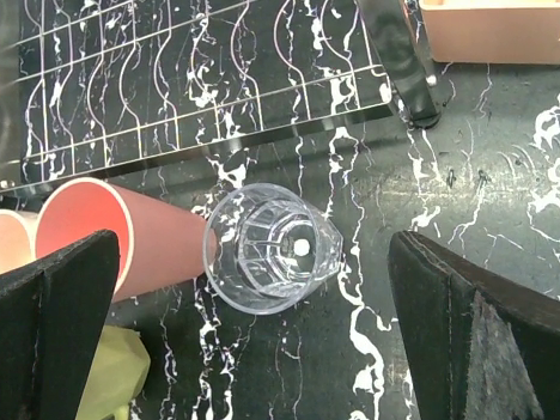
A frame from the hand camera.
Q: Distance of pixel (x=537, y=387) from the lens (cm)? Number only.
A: 7.1
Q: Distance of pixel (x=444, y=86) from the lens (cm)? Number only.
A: 35.3
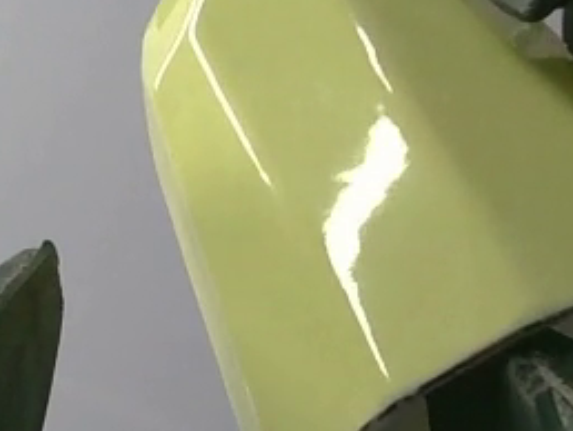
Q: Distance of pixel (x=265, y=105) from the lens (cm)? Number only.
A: 13.2
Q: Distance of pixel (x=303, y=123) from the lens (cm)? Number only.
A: 12.7
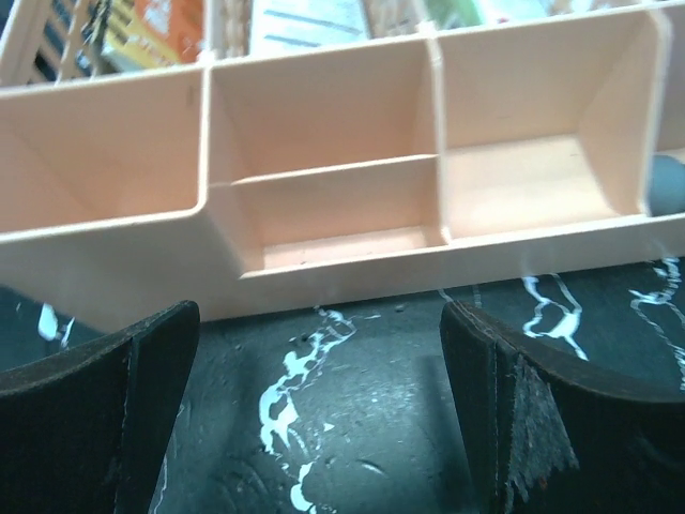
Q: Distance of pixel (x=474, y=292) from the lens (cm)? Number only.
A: 19.8
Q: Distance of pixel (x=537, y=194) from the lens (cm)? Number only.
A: 19.1
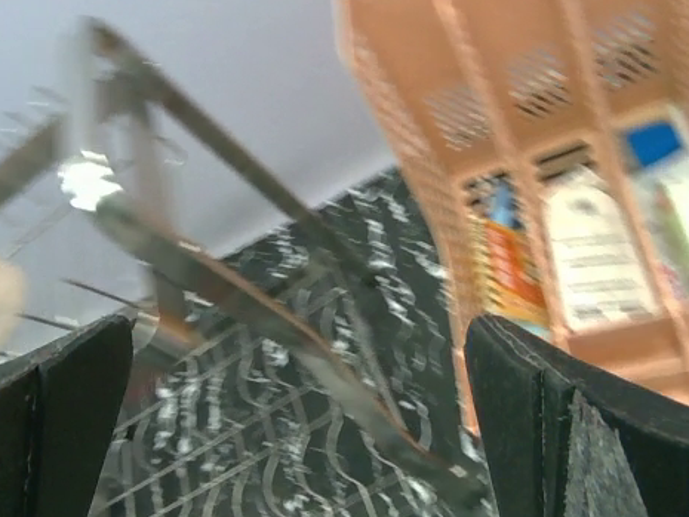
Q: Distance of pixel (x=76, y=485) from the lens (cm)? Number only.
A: 11.4
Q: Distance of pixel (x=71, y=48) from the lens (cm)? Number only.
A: 33.9
